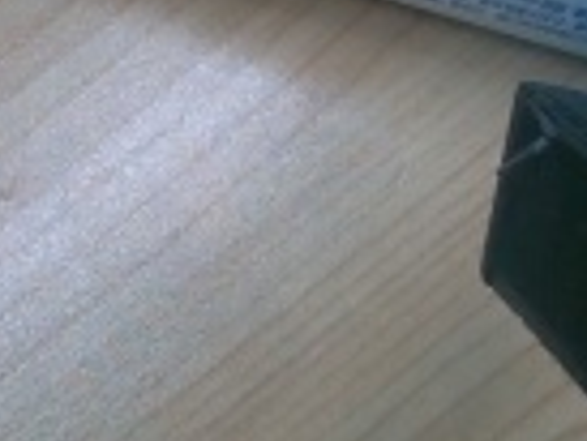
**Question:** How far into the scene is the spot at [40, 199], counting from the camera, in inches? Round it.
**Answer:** About 5 in

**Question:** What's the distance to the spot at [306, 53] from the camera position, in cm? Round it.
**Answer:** About 15 cm

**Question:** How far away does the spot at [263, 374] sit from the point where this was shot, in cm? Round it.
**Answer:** About 12 cm

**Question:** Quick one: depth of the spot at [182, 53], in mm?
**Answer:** About 140 mm

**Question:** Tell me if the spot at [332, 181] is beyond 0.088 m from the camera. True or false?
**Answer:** True

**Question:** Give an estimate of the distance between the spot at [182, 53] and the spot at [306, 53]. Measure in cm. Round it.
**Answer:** About 2 cm

